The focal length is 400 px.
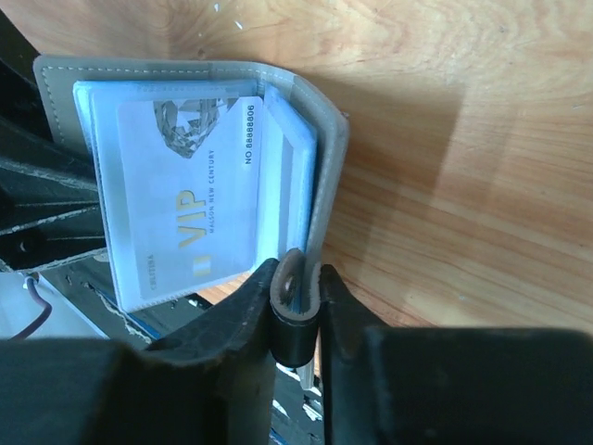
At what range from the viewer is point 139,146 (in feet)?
0.466

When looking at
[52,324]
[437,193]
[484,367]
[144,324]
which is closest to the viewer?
[484,367]

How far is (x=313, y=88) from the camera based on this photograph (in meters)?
0.141

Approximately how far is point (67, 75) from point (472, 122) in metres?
0.135

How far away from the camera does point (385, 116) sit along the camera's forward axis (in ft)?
0.445

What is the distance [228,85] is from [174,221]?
57 millimetres

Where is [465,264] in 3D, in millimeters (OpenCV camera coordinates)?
(59, 15, 136)

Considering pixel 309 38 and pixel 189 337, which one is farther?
pixel 309 38

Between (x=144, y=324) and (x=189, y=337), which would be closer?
(x=189, y=337)

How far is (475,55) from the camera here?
11.1 centimetres

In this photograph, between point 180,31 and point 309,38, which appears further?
point 180,31

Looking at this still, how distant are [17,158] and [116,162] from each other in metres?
0.033

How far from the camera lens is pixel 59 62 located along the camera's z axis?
0.450ft

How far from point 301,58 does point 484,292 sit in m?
0.107

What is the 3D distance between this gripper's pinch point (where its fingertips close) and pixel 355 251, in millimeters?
28

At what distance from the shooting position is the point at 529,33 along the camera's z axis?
102mm

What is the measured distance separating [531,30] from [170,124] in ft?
0.380

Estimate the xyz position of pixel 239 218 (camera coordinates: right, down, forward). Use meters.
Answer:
(-0.025, -0.002, 0.177)

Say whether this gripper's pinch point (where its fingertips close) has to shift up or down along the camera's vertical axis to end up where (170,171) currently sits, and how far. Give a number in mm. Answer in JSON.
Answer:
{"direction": "up", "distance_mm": 37}

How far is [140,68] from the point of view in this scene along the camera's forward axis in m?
0.141

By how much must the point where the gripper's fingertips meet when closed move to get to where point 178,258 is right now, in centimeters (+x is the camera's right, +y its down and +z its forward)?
(-5.1, -0.2, 2.2)

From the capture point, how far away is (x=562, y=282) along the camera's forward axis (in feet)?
0.385

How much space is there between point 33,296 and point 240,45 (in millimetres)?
431

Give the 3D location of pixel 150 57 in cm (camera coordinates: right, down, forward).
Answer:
(-7.4, -8.4, 20.4)

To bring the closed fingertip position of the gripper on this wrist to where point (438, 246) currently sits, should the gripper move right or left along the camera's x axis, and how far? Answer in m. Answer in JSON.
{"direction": "right", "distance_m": 0.050}

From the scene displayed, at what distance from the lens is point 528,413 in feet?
0.095

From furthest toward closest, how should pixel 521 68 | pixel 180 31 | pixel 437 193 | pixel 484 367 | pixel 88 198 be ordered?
pixel 180 31 > pixel 88 198 > pixel 437 193 > pixel 521 68 > pixel 484 367
